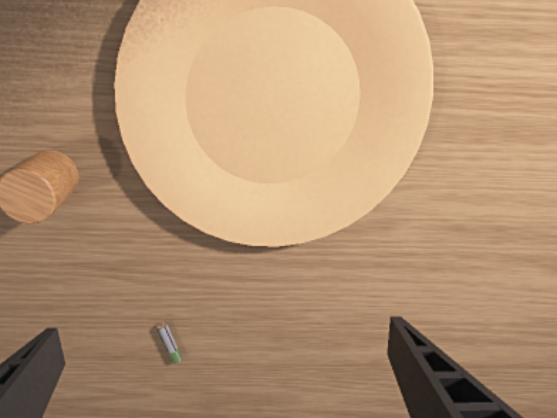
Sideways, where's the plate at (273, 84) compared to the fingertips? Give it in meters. Right 0.028 m
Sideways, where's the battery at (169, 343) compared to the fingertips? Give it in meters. Left 0.066 m
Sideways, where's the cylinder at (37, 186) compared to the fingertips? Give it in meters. Left 0.145 m
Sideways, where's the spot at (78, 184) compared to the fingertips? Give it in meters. Left 0.136 m
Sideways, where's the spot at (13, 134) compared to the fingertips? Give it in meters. Left 0.184 m
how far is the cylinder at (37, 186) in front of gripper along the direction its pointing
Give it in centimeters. 19.7 cm
